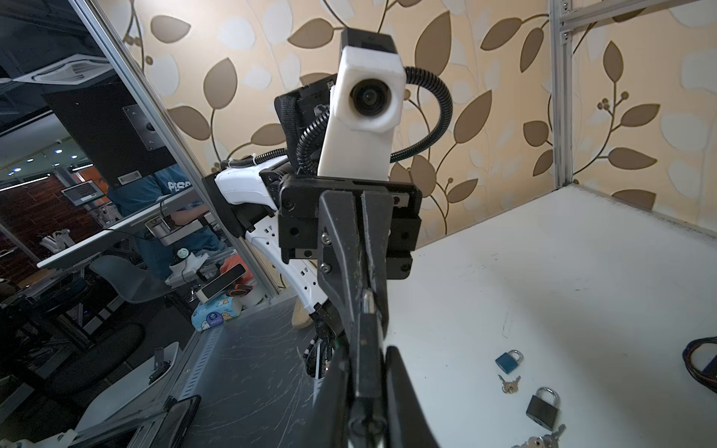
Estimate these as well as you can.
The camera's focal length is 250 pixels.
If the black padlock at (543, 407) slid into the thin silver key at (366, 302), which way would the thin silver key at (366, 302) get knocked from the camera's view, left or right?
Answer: left
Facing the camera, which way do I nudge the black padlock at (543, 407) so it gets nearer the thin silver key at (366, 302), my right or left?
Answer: right
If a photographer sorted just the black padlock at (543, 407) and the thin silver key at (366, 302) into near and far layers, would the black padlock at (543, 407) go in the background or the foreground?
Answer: the background
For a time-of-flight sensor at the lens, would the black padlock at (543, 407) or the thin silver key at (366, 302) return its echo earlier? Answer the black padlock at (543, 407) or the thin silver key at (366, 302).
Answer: the thin silver key
